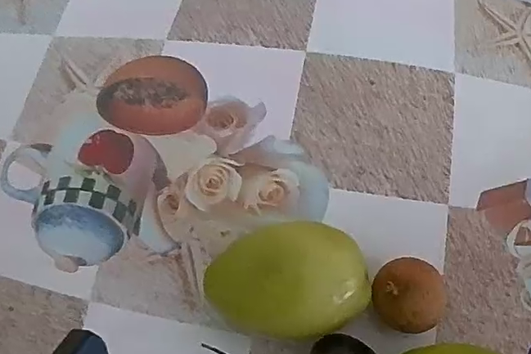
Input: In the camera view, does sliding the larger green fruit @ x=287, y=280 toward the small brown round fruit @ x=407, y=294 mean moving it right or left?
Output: right
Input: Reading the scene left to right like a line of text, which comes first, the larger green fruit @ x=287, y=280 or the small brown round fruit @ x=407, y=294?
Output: the larger green fruit
